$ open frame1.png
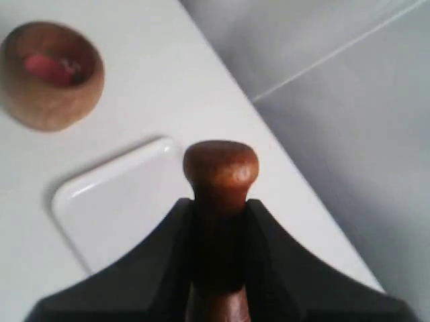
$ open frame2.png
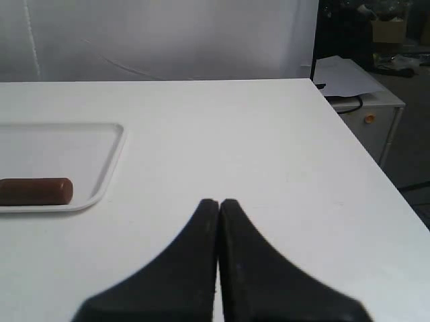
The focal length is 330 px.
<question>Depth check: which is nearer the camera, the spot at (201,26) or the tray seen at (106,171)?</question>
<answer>The tray seen at (106,171)</answer>
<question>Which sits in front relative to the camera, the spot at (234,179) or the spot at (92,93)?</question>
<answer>The spot at (234,179)</answer>
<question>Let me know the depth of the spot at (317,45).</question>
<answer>29.4 inches</answer>
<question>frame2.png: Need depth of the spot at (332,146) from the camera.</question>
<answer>19.8 inches</answer>
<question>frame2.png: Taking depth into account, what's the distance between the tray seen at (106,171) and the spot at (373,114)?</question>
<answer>37.6 inches</answer>
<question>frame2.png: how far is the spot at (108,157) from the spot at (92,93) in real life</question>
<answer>9.0 inches</answer>
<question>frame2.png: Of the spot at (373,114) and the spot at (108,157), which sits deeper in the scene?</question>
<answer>The spot at (373,114)</answer>
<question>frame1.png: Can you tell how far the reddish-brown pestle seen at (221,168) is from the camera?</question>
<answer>4.0 inches</answer>
